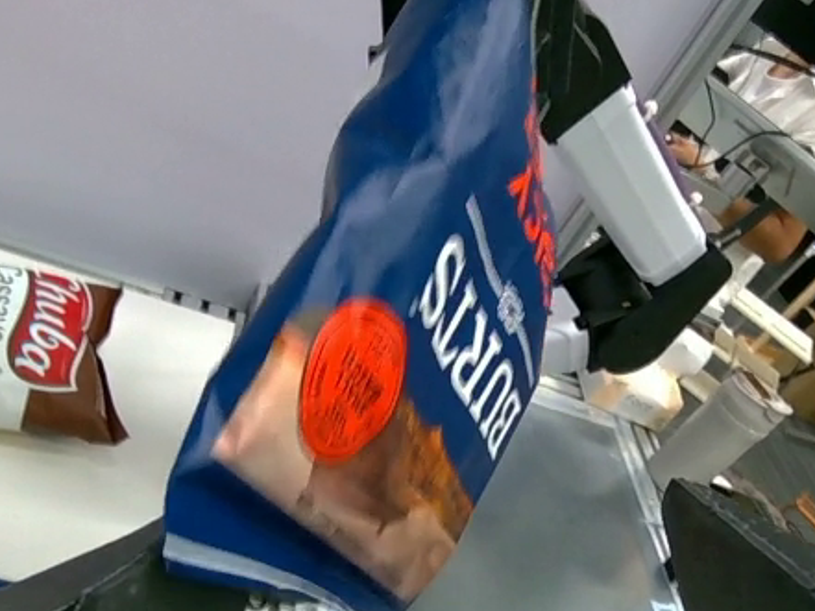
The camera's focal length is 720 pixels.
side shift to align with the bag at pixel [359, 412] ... left by 19mm
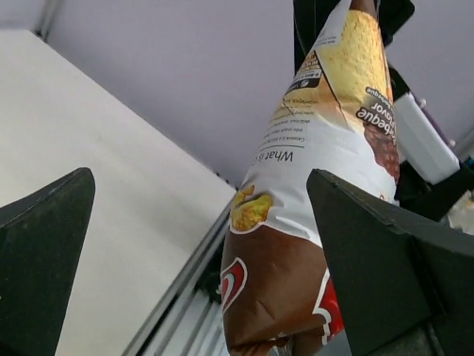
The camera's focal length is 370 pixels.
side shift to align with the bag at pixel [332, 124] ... right by 79mm
